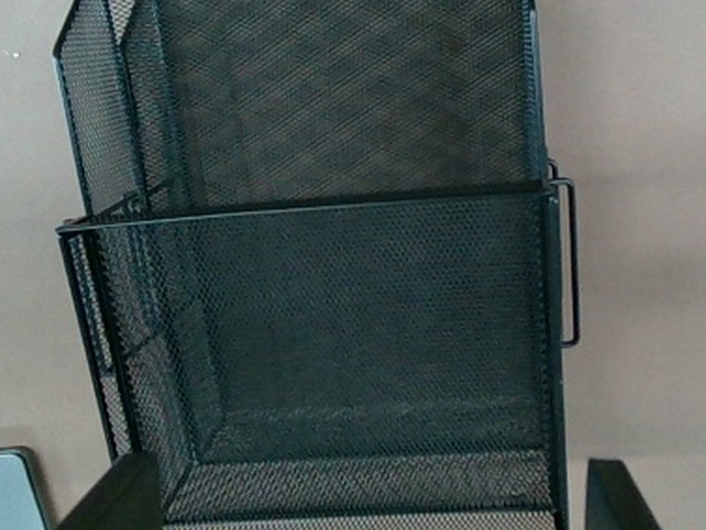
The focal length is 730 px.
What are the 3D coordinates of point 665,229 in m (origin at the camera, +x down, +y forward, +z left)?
(-0.024, 0.482, -0.216)

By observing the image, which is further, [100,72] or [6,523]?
[6,523]

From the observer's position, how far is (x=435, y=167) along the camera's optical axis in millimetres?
493

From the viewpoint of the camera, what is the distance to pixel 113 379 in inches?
16.48

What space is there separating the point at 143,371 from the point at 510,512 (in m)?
0.23

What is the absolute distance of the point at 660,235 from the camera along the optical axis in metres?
0.48

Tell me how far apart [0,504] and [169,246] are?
0.29m

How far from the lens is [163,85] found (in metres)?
0.49

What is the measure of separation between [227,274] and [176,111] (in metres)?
0.12

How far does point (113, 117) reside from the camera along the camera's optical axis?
0.42 m

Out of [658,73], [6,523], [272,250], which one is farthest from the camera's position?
[6,523]

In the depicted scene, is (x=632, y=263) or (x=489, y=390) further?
(x=489, y=390)

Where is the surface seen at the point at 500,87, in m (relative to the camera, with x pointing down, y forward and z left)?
(-0.119, 0.470, -0.099)

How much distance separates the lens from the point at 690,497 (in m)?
0.54

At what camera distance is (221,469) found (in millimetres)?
509

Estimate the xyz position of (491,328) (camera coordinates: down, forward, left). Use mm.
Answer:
(45, 515, -99)

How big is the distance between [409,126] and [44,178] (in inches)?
10.42

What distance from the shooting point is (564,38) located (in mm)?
454

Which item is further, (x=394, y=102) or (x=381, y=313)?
(x=381, y=313)

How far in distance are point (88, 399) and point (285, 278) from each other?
191mm

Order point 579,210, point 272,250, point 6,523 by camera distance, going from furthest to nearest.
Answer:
point 6,523, point 272,250, point 579,210

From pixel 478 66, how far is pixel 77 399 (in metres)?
0.40

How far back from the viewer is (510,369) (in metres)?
0.52
